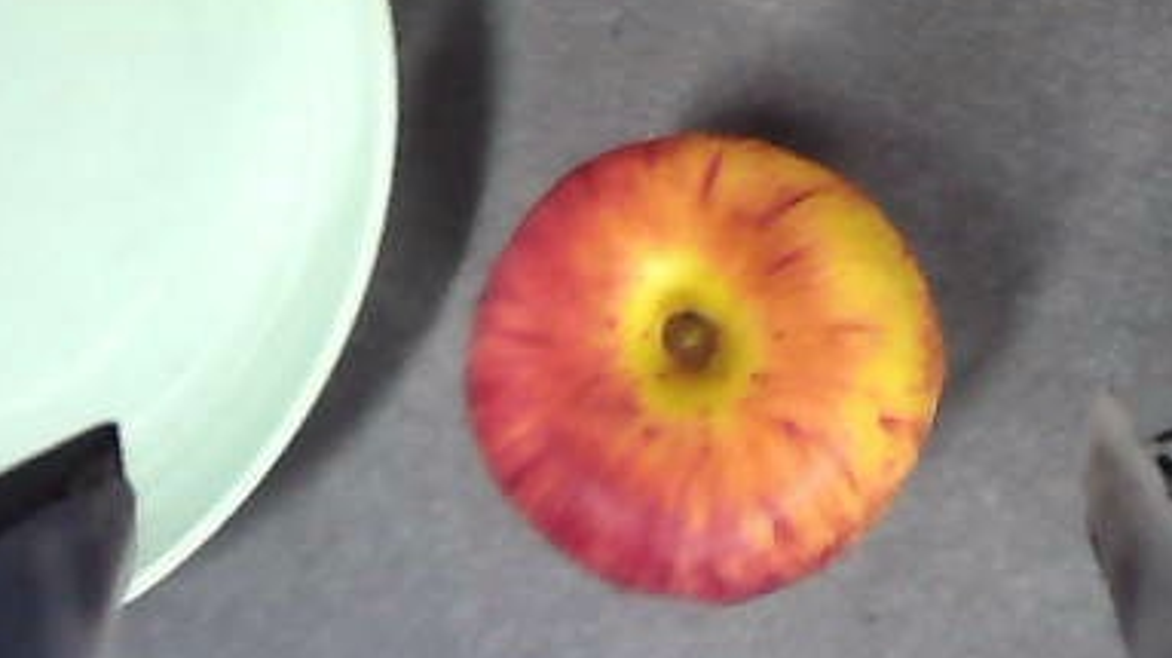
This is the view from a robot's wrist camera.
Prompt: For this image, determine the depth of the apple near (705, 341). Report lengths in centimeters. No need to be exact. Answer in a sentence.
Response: The apple near (705, 341) lies at roughly 19cm from the camera.

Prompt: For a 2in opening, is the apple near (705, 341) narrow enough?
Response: No.

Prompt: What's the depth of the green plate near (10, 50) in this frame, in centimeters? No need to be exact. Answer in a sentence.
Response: The green plate near (10, 50) appears at a camera distance of 27cm.

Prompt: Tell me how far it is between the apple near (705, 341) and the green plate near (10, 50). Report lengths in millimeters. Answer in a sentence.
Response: The segment joining the apple near (705, 341) and the green plate near (10, 50) has a length of 163mm.

